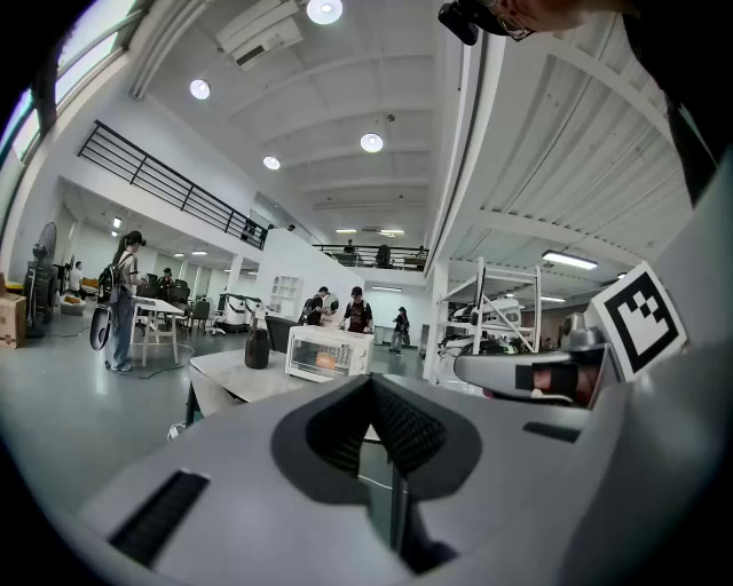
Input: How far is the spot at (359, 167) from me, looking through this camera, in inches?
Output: 185.5 inches
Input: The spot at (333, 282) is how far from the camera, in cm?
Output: 487.1 centimeters
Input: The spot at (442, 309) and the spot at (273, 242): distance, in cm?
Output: 551.6 centimeters
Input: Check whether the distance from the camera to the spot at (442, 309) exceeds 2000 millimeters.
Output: yes
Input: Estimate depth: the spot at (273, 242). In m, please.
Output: 5.319 meters
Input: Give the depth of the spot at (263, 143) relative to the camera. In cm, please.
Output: 378.3 centimeters
